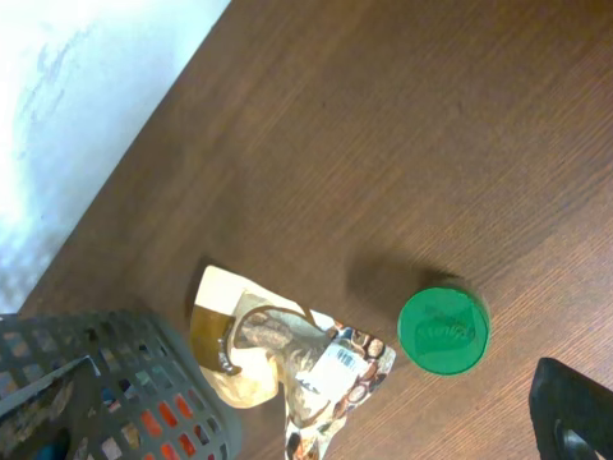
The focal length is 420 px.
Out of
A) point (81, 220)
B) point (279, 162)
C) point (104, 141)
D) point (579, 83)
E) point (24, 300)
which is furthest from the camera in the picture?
point (24, 300)

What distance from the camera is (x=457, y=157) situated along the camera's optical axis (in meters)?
0.377

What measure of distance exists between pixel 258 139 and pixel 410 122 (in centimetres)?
16.8

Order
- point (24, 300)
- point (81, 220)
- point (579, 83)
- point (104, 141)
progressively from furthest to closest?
point (24, 300) → point (81, 220) → point (104, 141) → point (579, 83)

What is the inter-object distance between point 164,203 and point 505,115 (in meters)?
0.391

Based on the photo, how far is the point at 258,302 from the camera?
0.452 metres

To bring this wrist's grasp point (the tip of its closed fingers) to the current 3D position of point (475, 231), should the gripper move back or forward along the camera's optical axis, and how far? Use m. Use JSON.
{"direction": "forward", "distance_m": 0.275}

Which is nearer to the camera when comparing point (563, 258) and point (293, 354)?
point (563, 258)

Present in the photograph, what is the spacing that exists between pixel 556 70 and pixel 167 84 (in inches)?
16.55

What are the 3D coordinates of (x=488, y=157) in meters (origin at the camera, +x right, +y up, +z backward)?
(0.164, 0.065, -0.366)

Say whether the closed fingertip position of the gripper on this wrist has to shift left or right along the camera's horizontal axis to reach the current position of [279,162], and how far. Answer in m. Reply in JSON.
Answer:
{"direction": "left", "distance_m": 0.032}

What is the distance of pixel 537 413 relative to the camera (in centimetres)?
8.9

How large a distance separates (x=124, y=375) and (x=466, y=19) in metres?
0.459

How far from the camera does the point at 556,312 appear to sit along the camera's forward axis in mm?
343

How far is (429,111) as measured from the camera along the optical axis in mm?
388

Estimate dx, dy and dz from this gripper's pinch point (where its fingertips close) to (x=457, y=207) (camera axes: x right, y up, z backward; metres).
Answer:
(0.136, 0.055, -0.281)

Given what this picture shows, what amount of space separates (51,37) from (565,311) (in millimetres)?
513

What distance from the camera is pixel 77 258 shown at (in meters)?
0.579

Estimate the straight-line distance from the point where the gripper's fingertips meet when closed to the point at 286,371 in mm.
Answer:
319

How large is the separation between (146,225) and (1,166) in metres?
0.159

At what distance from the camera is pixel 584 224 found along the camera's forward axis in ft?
1.100

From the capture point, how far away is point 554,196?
0.344 metres

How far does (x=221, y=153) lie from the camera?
1.585 ft

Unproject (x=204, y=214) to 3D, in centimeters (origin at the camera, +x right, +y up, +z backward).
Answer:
(-11.9, 1.9, -49.1)

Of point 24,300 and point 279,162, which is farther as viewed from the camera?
point 24,300

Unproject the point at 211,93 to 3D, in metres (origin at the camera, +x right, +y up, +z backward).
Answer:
(-0.112, 0.160, -0.490)

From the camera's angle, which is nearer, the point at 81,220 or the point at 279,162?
the point at 279,162
